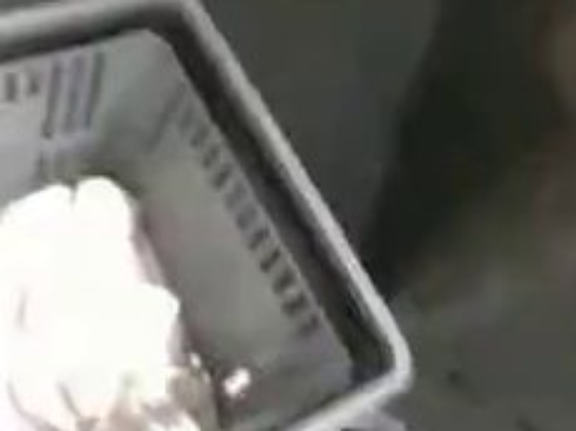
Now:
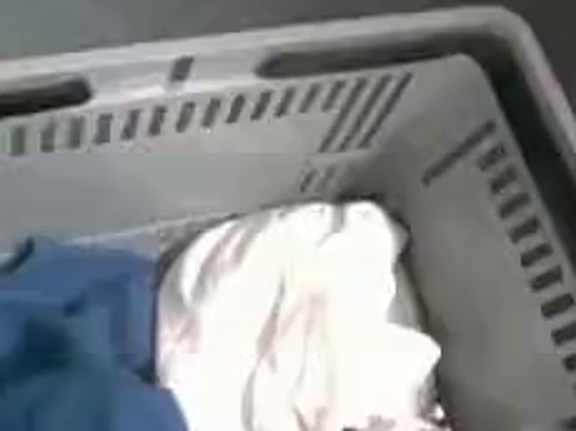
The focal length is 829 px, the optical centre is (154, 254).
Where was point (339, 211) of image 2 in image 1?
[73, 190]
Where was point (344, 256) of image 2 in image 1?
[84, 231]
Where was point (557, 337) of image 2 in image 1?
[263, 266]
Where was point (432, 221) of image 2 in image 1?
[157, 187]
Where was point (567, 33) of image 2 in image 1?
[286, 8]
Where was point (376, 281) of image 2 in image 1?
[119, 249]
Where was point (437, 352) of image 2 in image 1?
[177, 303]
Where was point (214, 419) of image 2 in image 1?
out of view
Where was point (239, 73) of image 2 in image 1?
out of view
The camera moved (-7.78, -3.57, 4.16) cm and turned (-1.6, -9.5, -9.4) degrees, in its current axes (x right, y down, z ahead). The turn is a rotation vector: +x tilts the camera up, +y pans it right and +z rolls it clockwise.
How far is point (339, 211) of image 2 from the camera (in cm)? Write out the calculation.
Same point in image 1: (73, 190)
Lens distortion: small
Without the rotation = (73, 190) rotated by (1.6, 9.5, 9.4) degrees = (224, 166)
Shift in x = 224 − 339 = -115 px
Pixels from centre = 224 − 154 = 70 px
Depth = (focal length × move right − pixels from centre × move ahead) / shift = (829 × (-7.78) − 70 × 4.16) / (-115) = (-6449.62 − 291.2) / (-115) = -6740.82 / (-115) = 58.6 cm
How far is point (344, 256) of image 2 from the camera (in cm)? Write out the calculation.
Same point in image 1: (84, 231)
Lens distortion: small
Without the rotation = (84, 231) rotated by (1.6, 9.5, 9.4) degrees = (228, 208)
Shift in x = 228 − 344 = -116 px
Pixels from centre = 228 − 154 = 74 px
Depth = (focal length × move right − pixels from centre × move ahead) / shift = (829 × (-7.78) − 74 × 4.16) / (-116) = (-6449.62 − 307.84) / (-116) = -6757.46 / (-116) = 58.3 cm
